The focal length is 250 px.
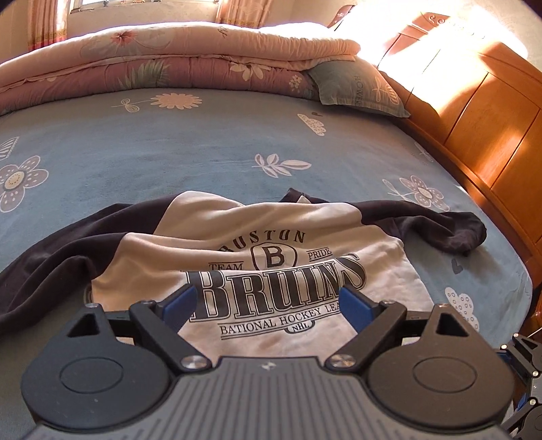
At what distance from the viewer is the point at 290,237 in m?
0.345

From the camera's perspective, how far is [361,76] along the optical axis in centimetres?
78.4

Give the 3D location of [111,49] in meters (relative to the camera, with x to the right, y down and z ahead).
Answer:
(-0.490, -0.559, 0.521)

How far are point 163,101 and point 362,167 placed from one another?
556mm

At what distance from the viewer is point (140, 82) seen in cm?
63.5

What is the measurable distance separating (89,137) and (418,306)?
0.690 m

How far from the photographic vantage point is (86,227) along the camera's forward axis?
26.3cm

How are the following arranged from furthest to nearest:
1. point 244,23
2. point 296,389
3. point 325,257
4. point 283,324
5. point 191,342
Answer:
1. point 244,23
2. point 325,257
3. point 283,324
4. point 191,342
5. point 296,389

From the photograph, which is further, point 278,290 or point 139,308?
point 278,290

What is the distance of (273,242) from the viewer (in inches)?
13.13

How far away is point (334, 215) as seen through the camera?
36.8 cm

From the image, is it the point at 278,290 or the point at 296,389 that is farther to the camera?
the point at 278,290

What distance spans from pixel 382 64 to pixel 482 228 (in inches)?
37.76

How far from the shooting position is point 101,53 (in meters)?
0.515

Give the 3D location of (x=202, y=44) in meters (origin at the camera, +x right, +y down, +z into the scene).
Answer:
(-0.212, -0.595, 0.637)

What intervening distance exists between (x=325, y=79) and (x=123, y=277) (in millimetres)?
898

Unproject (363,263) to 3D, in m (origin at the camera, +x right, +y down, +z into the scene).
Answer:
(0.135, 0.049, 0.337)

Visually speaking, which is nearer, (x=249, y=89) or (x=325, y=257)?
(x=325, y=257)

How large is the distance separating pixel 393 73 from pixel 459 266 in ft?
3.170

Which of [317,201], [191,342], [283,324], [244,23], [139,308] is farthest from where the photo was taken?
[244,23]

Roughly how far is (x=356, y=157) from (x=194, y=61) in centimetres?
59.8

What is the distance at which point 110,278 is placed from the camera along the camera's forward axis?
0.739 ft

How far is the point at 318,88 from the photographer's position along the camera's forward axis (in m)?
0.836
